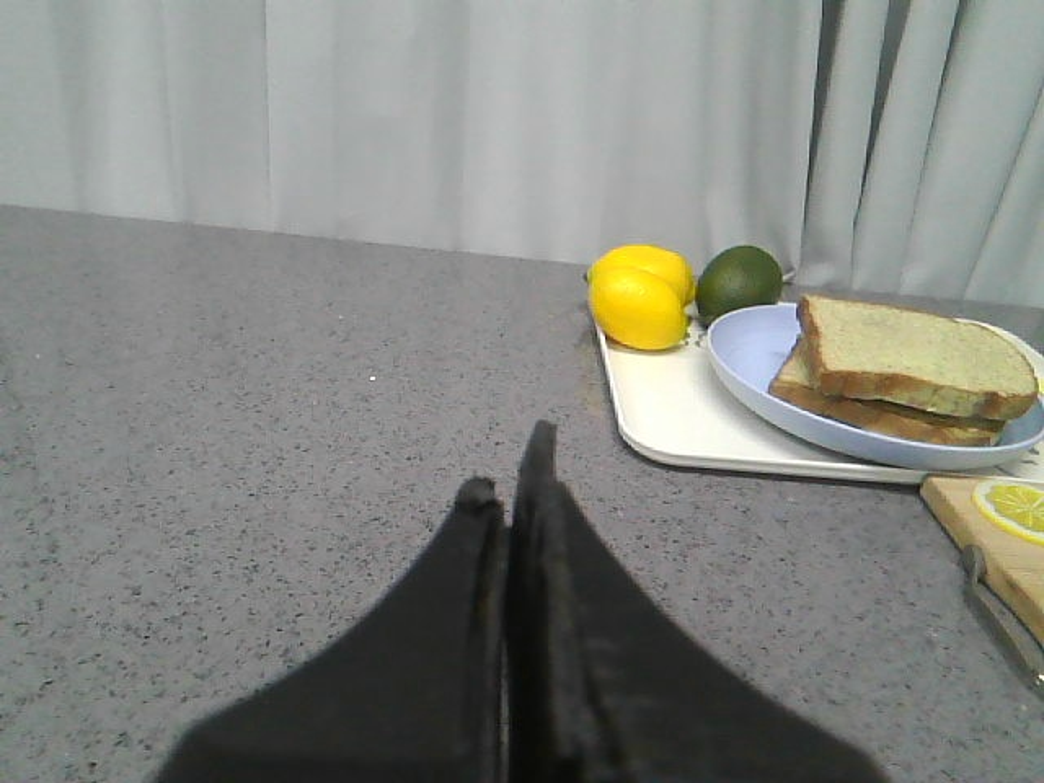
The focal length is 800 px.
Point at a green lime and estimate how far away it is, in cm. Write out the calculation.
Location: (741, 276)
Endpoints: (697, 293), (778, 267)
Span in pixels = √((778 − 697)² + (293 − 267)²) = 85 px
Physical span ≈ 6.8 cm
Depth = focal length × physical span / span in pixels = 800 × 6.8 / 85 = 64.0 cm
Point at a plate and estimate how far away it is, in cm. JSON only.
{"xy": [752, 338], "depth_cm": 63.7}
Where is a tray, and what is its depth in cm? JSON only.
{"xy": [676, 411], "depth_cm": 54.6}
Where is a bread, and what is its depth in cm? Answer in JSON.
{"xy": [933, 362], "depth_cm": 51.3}
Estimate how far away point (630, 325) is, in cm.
60.6
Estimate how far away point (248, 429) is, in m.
0.478
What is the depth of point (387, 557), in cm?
39.1
